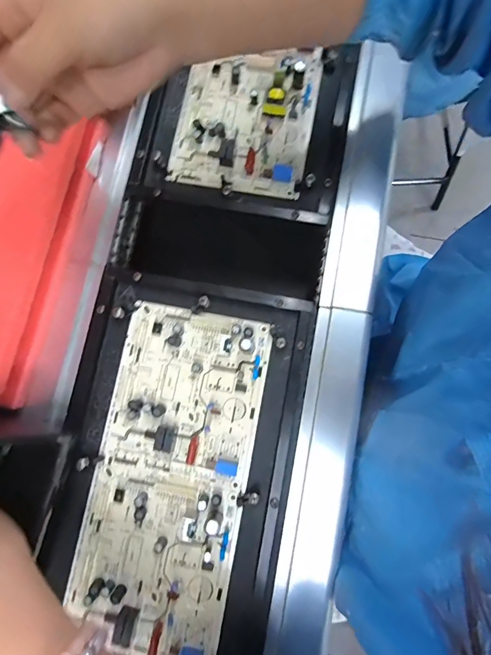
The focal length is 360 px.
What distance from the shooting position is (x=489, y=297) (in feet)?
0.769

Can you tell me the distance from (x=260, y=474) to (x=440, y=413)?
0.490 ft

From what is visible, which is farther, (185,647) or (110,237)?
(110,237)

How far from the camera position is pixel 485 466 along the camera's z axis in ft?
0.639

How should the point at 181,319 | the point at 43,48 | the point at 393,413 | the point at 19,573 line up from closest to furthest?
the point at 43,48 → the point at 19,573 → the point at 393,413 → the point at 181,319

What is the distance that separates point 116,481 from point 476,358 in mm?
294

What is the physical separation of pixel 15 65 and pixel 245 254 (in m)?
0.269

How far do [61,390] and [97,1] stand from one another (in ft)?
0.900

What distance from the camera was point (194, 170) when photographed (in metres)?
0.354

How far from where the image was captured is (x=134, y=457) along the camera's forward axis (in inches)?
12.39

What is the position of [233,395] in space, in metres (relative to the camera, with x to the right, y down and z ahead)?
(-0.011, 0.059, 0.320)

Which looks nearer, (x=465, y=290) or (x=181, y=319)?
(x=465, y=290)

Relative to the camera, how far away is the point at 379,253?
1.066ft

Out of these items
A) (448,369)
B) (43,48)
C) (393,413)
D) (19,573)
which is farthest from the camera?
(393,413)

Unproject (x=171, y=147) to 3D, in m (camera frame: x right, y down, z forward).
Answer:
(-0.073, -0.178, 0.360)

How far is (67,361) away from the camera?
0.327 meters

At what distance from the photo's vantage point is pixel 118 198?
35.3cm

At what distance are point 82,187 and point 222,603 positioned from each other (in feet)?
1.236

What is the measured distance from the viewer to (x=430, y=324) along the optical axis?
28.2cm

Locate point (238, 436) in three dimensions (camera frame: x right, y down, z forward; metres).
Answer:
(-0.006, 0.094, 0.314)

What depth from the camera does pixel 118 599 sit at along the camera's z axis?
0.287m

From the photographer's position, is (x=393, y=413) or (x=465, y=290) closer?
(x=465, y=290)

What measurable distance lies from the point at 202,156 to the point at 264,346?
0.195 metres
